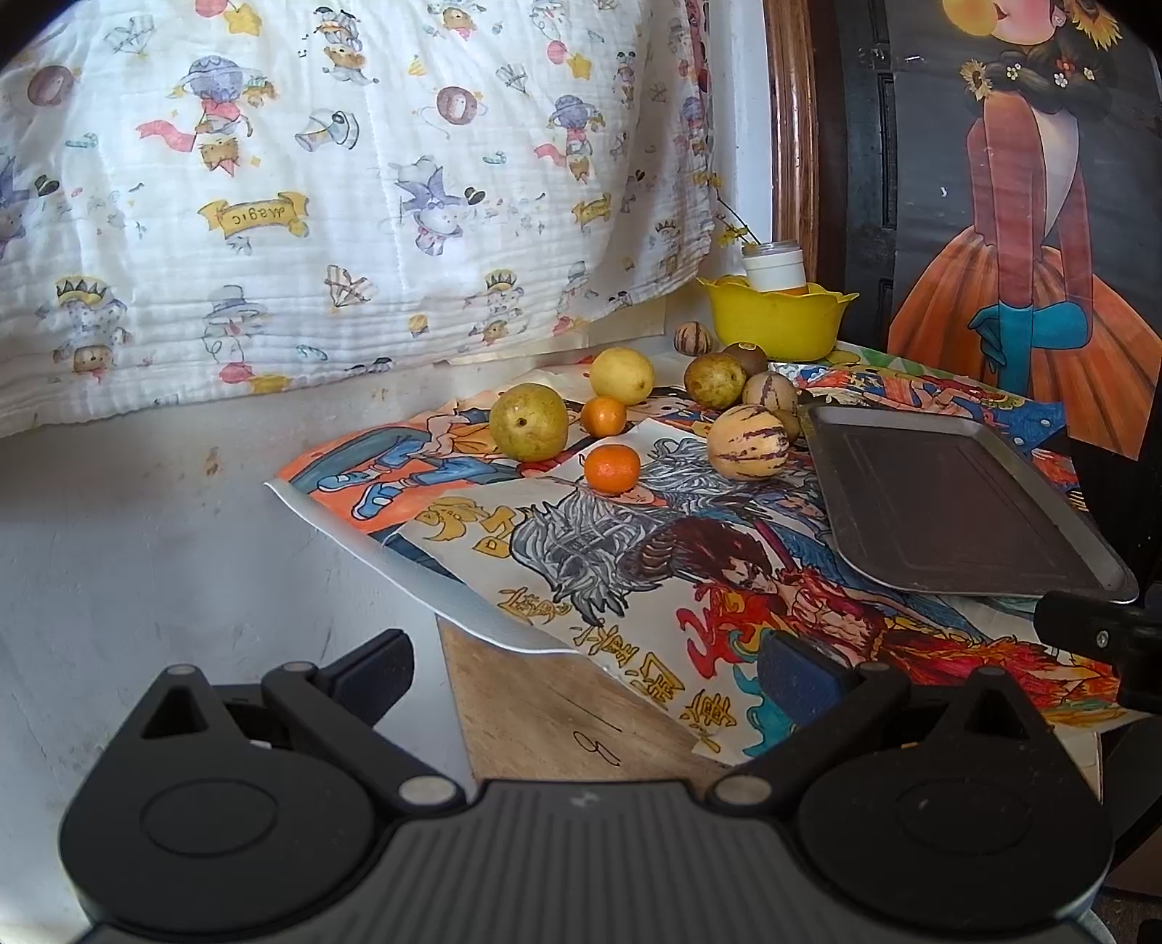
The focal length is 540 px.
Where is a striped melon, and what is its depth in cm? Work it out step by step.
Position in the image: (748, 444)
Edges: (748, 404), (748, 479)
Apparent span = 479 − 404 = 75 px
Real span ≈ 4.7 cm
Distance = focal length × real span / apparent span = 540 × 4.7 / 75 = 33.8 cm
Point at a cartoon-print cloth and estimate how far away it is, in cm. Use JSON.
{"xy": [256, 194], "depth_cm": 24.2}
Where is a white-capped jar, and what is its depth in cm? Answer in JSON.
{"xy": [772, 266], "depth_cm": 60.7}
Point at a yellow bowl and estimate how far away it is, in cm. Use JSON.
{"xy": [789, 326], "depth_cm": 60.9}
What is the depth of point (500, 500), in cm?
29.2
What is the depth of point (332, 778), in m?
0.058
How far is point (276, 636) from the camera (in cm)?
37.8
